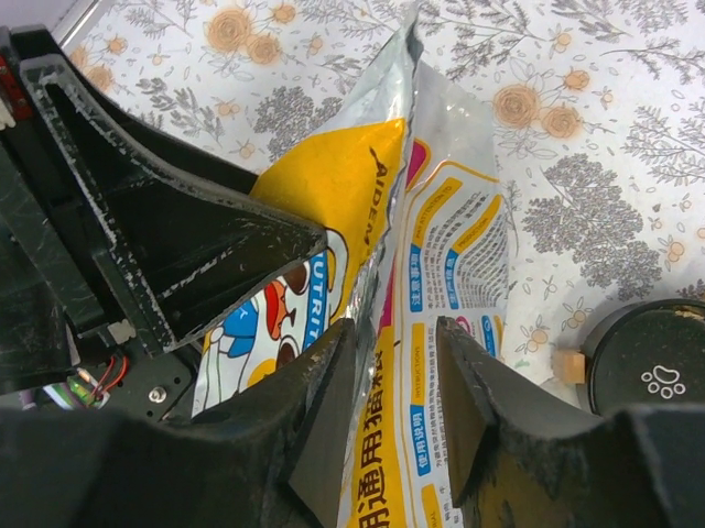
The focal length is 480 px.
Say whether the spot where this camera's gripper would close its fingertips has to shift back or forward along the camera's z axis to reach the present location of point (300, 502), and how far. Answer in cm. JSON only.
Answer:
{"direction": "back", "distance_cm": 7.7}

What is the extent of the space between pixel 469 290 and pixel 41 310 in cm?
29.2

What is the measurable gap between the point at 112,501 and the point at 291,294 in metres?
0.22

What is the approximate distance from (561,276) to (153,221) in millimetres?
323

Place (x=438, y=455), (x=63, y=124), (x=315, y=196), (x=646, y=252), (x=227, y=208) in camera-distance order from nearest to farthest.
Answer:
(x=63, y=124) < (x=227, y=208) < (x=315, y=196) < (x=438, y=455) < (x=646, y=252)

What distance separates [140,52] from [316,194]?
1.261ft

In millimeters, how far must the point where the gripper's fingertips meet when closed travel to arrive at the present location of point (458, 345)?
37

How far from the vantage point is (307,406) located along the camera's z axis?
8.5 cm

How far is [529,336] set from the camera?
385 mm

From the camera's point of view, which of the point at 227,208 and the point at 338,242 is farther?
the point at 338,242

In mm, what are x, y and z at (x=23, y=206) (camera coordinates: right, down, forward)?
(-98, -17, 152)

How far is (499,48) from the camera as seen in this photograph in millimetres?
409

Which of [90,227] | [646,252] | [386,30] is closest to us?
[90,227]

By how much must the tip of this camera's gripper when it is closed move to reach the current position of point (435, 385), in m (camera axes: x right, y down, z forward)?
(0.029, 0.042, 0.090)

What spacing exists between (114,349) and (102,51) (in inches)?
11.61

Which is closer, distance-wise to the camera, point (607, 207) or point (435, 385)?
point (435, 385)

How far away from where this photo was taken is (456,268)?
0.817 ft

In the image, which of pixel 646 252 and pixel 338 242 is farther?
pixel 646 252

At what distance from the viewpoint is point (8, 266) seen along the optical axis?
167 mm

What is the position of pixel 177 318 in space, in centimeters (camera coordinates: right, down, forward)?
(-6.6, 2.1, 18.7)

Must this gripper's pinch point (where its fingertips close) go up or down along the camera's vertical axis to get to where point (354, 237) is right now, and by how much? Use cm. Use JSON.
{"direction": "up", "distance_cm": 3.1}

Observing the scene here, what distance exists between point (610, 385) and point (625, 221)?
13.5cm

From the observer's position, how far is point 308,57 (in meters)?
0.45

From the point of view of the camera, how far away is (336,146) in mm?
191

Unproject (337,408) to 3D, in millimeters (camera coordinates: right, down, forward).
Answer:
(-3, 33, 108)

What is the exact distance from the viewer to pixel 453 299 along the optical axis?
25.2cm

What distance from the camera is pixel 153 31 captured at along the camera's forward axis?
19.14 inches
